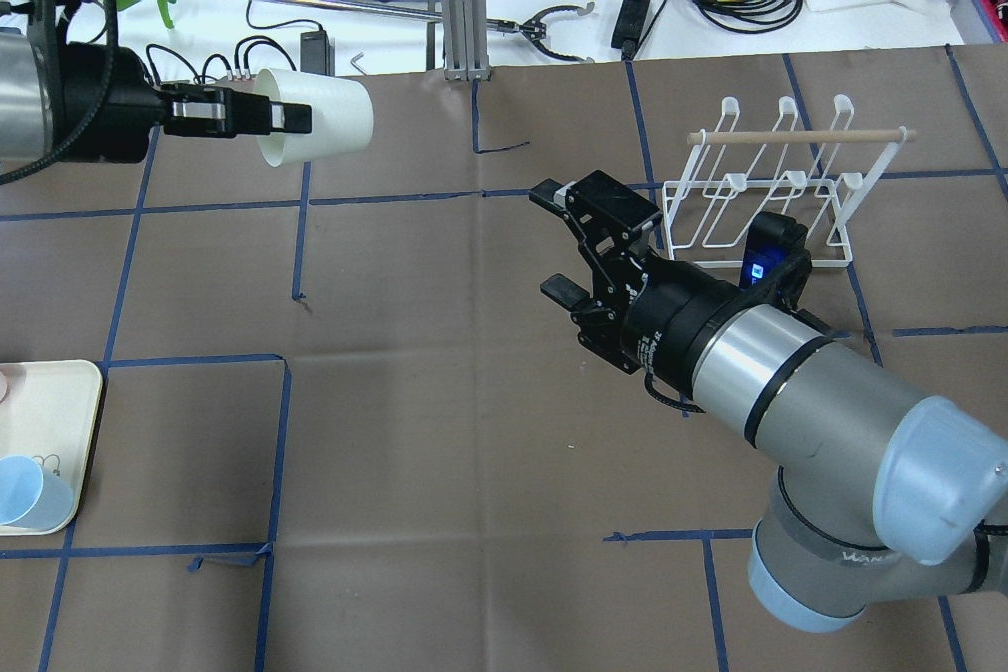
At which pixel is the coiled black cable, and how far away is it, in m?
(741, 16), 1.204 m
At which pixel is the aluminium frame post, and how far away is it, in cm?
(465, 54), 102.6 cm
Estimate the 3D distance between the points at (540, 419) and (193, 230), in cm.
55.9
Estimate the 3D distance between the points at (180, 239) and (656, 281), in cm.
76.5
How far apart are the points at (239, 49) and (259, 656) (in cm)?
96.2
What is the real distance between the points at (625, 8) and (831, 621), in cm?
109.7
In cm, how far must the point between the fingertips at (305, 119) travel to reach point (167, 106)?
12.2
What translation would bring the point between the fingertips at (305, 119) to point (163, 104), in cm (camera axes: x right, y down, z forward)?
-7.0, 2.5, -10.0
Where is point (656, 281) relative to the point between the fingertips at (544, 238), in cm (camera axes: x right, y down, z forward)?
5.8, 4.5, -10.5
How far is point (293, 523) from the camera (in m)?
0.81
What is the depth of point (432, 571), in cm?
77.5
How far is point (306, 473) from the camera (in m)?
0.83
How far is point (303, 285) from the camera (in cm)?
93.8
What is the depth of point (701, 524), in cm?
78.2
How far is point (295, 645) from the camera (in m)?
0.75
